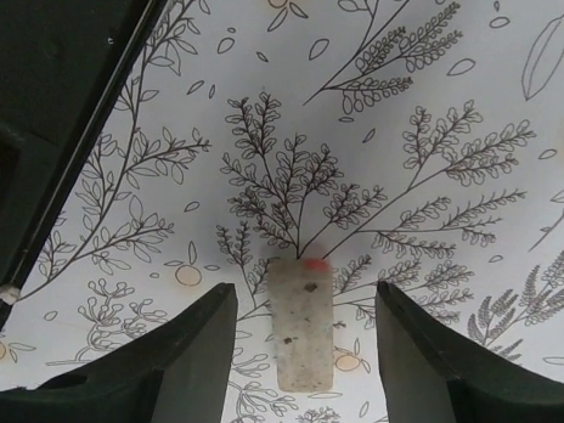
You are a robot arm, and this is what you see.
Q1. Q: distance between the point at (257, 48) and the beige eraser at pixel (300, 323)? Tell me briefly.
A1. I get 8.6cm.

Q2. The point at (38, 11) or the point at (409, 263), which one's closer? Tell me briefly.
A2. I'd say the point at (38, 11).

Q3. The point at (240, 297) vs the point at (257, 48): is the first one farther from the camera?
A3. yes

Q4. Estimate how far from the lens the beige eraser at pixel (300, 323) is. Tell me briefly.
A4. Depth: 15.6cm.

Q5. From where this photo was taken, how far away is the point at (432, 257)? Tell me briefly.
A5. 15.2cm.

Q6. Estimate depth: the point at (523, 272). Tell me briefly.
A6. Estimated at 15.2cm.

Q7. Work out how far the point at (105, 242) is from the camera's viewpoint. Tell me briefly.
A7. 16.0cm or so.

